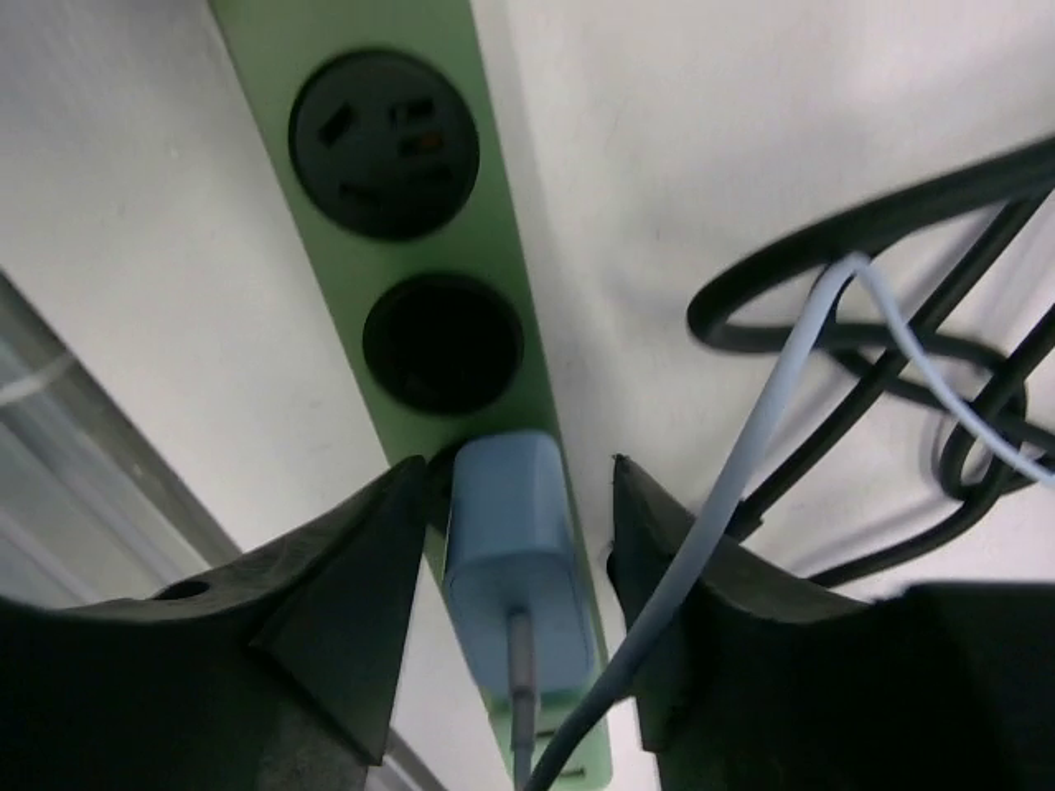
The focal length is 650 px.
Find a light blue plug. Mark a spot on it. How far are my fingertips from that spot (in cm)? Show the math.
Where the fingertips would meet: pixel (517, 472), depth ≈ 14.9 cm
Light blue plug: pixel (511, 542), depth ≈ 12.9 cm
Ahead = object depth - fingertip depth = 12.9 - 14.9 = -2.0 cm
Right of the fingertips ≈ 0.0 cm
Down from the fingertips ≈ 1.1 cm
Distance = √(ahead² + right² + down²) = √((-2.0)² + 0.0² + 1.1²) = 2.3 cm
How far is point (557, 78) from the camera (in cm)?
15.2
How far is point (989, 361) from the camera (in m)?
0.186
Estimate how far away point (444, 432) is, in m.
0.164
